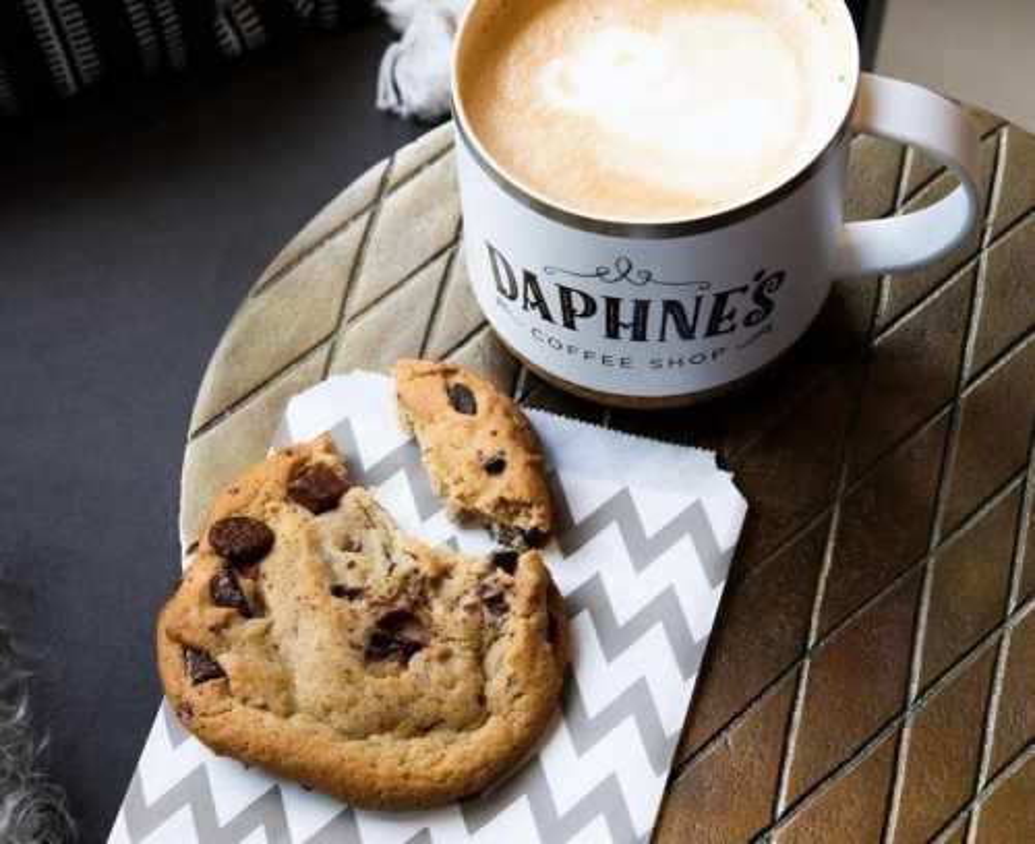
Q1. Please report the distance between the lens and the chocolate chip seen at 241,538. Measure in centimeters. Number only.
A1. 48.2

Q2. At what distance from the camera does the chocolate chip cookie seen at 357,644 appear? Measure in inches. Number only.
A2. 18.5

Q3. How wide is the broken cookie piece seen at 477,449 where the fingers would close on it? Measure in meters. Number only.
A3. 0.025

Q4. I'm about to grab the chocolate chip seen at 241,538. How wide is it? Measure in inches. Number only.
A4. 0.5

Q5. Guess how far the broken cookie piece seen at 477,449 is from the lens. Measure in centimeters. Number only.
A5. 49.2

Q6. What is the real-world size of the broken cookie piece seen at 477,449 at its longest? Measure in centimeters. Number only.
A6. 5.0

